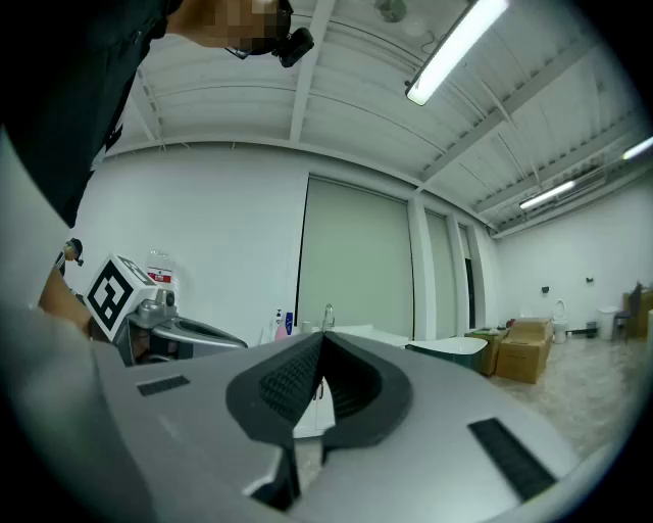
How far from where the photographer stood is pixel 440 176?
5.745 ft

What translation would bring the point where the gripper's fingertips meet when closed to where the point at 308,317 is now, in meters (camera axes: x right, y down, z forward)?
(-0.168, 0.488, 1.301)

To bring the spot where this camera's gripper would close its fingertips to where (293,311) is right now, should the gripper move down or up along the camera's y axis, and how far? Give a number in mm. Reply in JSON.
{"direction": "down", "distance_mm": 379}

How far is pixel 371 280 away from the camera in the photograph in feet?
5.61

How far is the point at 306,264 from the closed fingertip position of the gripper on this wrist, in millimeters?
1439

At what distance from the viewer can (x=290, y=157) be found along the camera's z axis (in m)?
1.65

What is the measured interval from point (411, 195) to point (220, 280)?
2.64 m

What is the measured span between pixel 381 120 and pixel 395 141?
352 mm

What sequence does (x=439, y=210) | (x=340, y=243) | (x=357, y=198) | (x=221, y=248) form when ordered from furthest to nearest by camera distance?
(x=439, y=210) > (x=357, y=198) > (x=340, y=243) > (x=221, y=248)

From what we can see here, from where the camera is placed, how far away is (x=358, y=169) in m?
1.88

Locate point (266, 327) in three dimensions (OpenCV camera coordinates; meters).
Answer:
(-0.495, 0.552, 1.163)

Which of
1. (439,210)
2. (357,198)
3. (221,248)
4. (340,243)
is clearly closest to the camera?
(221,248)

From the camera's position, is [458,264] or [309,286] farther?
[458,264]

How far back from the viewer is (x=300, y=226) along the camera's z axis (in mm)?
1463

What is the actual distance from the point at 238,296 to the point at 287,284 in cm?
42.6

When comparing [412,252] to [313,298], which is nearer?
[313,298]

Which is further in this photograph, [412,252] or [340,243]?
[412,252]

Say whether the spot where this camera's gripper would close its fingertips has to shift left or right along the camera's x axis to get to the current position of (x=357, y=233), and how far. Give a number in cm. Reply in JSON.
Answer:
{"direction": "right", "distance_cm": 37.0}

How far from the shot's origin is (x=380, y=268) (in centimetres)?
178.3

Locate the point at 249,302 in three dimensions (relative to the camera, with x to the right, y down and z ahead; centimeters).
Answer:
(-64.1, 35.3, 117.4)

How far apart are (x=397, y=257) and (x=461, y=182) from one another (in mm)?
1804

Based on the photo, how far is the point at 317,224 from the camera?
1681 millimetres

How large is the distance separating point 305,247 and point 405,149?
1.78 meters

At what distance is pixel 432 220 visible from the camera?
2.34m

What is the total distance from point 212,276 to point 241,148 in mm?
1549

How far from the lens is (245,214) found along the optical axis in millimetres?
1342

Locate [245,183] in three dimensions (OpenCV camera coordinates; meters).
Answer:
(-0.858, -0.805, 1.417)
